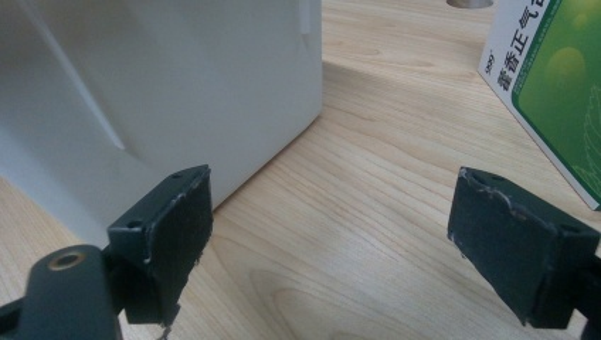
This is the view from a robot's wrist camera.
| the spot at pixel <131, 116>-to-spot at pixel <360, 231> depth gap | 4.3 centimeters |
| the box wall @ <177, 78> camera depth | 11.7 centimeters |
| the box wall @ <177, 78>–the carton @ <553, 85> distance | 19.1 centimeters |
